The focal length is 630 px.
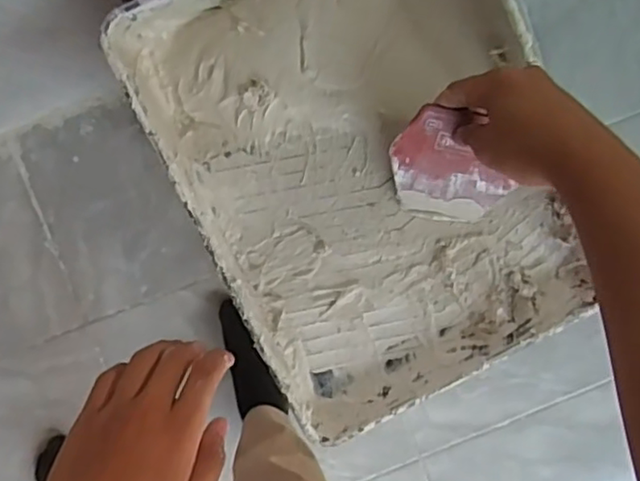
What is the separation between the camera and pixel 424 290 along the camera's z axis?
0.510 metres

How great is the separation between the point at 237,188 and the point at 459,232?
180 millimetres

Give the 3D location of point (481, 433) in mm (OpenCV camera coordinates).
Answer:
(256, 306, 1024)

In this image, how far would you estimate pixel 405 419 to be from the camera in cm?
101.0

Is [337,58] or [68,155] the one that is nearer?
[337,58]

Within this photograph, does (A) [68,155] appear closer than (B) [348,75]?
No

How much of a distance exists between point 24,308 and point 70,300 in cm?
6.4

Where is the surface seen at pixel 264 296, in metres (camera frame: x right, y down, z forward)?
(-0.043, 0.044, 0.503)

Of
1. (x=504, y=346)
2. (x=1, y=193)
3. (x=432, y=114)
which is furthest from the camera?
(x=1, y=193)

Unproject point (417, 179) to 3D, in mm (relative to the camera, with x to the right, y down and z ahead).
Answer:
(74, -47, 479)

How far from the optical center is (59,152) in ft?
3.049

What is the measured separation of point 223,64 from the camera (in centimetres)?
48.0

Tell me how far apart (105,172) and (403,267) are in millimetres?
587

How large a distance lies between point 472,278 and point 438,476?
0.630m

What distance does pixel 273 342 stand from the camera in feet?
1.629

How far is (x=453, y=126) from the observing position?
44.7cm

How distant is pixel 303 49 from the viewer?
1.564 ft

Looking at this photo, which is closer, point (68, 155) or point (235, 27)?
point (235, 27)

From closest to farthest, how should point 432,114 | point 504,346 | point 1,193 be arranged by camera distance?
point 432,114 < point 504,346 < point 1,193

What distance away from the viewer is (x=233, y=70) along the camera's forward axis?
1.576ft

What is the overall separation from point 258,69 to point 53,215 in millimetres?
581

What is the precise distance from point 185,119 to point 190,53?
0.168ft

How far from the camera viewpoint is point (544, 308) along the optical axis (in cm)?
50.9
